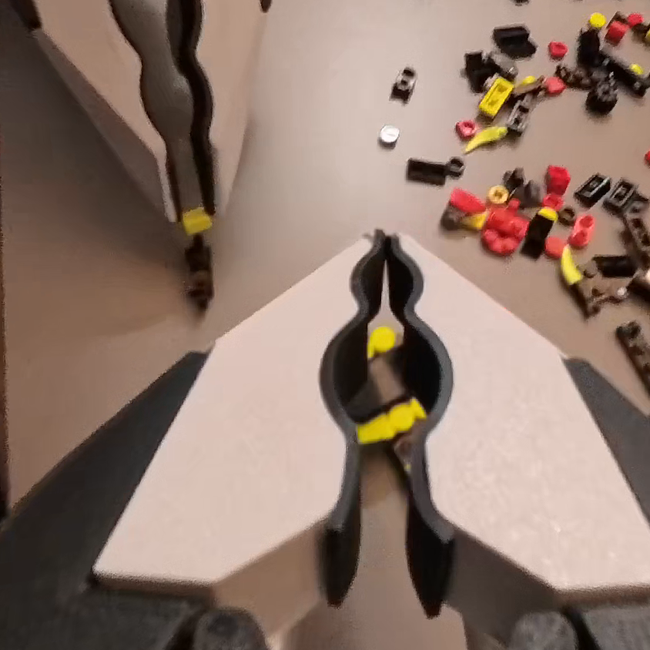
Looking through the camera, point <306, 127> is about 25.1 cm away.
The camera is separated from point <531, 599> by 6.5 cm.
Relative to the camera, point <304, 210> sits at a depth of 23.6 cm.
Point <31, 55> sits 25.4 cm from the camera.
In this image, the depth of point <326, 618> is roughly 18.4 cm.
